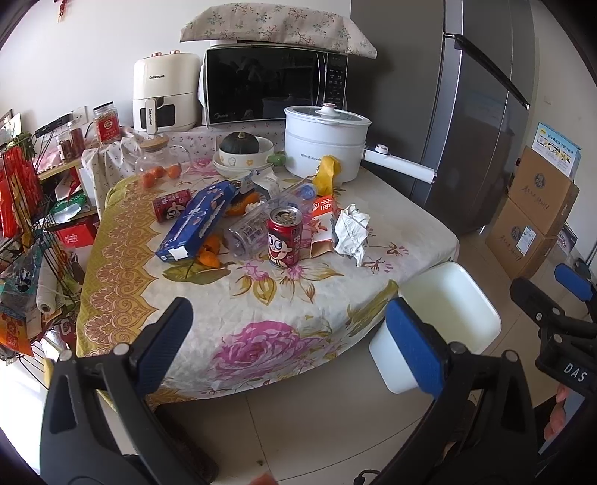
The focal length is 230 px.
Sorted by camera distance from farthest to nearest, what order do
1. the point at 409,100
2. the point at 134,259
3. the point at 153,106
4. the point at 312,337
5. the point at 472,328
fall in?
the point at 409,100, the point at 153,106, the point at 472,328, the point at 134,259, the point at 312,337

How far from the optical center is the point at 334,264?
1.205ft

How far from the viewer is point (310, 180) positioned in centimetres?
56.1

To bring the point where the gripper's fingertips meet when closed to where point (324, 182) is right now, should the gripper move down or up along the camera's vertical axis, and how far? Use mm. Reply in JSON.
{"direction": "up", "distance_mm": 155}

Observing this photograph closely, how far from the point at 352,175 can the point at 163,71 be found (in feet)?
2.173

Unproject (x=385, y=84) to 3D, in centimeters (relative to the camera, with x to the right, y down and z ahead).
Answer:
(35.4, -55.0, 65.0)

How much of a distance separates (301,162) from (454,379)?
1.823 feet

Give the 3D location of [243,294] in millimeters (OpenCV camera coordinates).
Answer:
(-65, 85, 314)

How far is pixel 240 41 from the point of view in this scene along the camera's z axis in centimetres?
46.0

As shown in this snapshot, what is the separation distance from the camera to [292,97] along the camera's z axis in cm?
63.1

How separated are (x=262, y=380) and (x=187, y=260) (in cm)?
24.2

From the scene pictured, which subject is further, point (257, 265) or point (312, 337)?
point (257, 265)

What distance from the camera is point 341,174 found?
55.7 cm

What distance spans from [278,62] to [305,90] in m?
0.132

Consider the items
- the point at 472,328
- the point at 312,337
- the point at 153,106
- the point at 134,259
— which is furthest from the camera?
the point at 153,106

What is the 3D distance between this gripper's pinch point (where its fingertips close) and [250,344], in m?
0.178

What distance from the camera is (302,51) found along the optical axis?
523mm

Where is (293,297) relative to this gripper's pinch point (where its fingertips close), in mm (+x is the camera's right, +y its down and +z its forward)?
(7, 53, 185)

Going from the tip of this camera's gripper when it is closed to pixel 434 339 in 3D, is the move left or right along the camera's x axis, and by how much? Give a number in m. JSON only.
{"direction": "right", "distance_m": 0.059}

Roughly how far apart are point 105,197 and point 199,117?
1.435 ft

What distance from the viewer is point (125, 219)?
426mm

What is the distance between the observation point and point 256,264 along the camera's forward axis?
36.2 centimetres

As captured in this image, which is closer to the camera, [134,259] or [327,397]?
[134,259]

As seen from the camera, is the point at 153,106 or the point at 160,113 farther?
the point at 160,113

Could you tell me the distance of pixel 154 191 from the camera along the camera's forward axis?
0.526 meters

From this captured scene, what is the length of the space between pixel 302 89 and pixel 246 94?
6.97 inches

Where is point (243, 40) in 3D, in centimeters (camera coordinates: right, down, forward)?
(-12.6, -54.0, 45.5)
